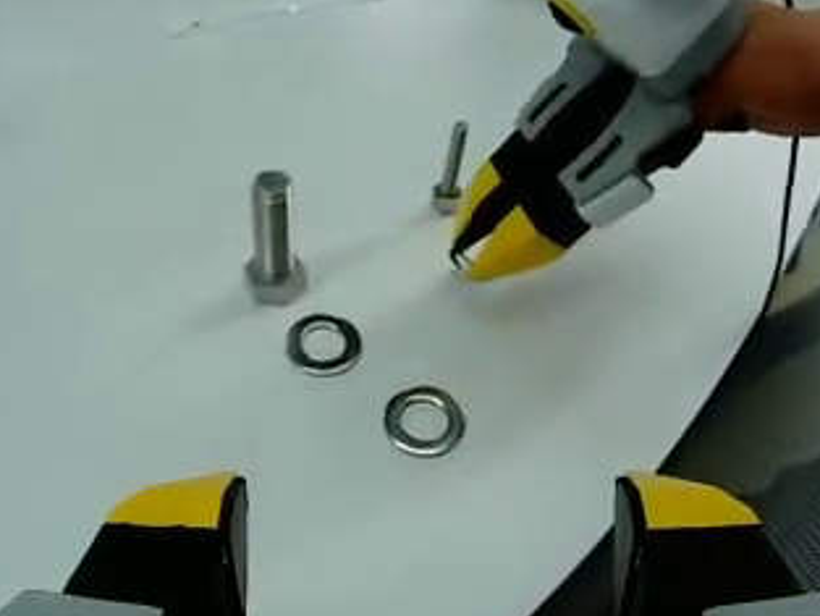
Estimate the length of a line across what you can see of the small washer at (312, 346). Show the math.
True span ≈ 3.6 cm
Edge pixels: (286, 346), (360, 346)
Span in pixels = 360 - 286 = 74 px
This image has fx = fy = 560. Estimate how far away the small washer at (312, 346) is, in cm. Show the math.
Distance = focal length * true span / span in pixels = 560 * 3.6 / 74 = 27.2 cm
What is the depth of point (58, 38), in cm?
51.3
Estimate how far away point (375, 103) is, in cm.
45.5
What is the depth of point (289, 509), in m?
0.200
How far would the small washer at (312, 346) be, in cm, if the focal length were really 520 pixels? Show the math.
Distance = focal length * true span / span in pixels = 520 * 3.6 / 74 = 25.3 cm
